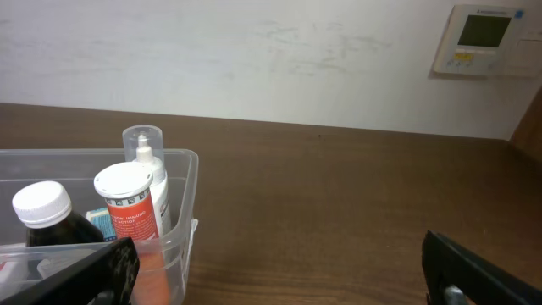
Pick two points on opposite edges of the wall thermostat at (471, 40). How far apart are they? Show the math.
Real span ≈ 14.1 cm
Edges: (442, 40), (520, 40)
Span in pixels = 520 − 442 = 78 px
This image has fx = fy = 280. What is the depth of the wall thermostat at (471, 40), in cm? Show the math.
Distance from the camera = focal length × real span / span in pixels = 280 × 14.1 / 78 = 50.6 cm
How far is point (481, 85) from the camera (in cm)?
56.4
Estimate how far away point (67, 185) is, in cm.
28.7
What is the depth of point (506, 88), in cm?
56.4
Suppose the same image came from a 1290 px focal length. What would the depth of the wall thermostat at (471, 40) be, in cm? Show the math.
Distance from the camera = focal length × real span / span in pixels = 1290 × 14.1 / 78 = 233.2 cm
